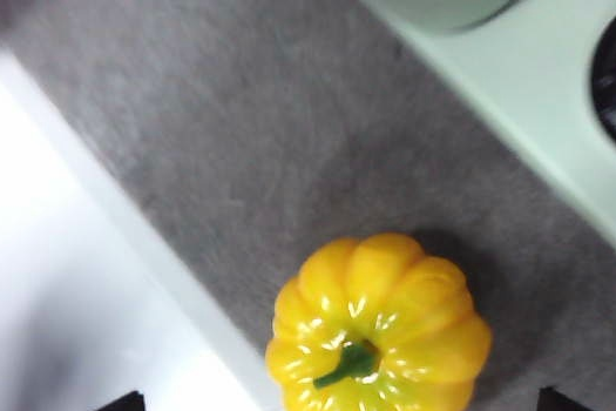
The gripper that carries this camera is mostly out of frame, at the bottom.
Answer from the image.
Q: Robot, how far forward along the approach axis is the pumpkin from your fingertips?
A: 2.2 inches
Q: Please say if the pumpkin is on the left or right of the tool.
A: Right
